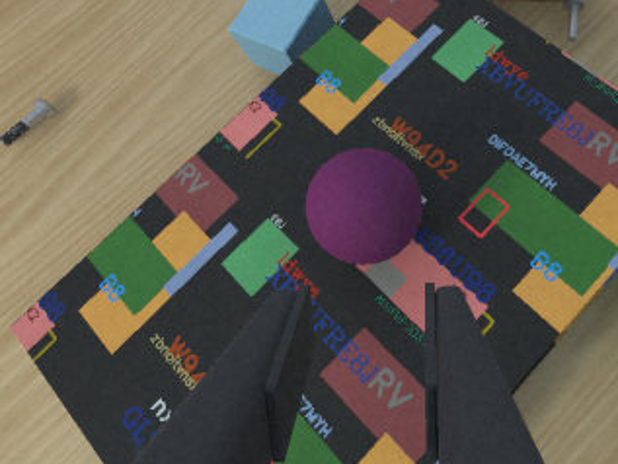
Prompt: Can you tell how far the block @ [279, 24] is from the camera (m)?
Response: 0.277m

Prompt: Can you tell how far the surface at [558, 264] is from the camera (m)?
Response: 0.216m

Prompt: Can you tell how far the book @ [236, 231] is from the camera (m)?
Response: 0.257m

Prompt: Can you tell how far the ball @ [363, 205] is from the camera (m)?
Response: 0.203m

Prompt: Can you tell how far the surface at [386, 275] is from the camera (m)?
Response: 0.234m

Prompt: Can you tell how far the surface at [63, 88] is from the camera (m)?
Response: 0.343m

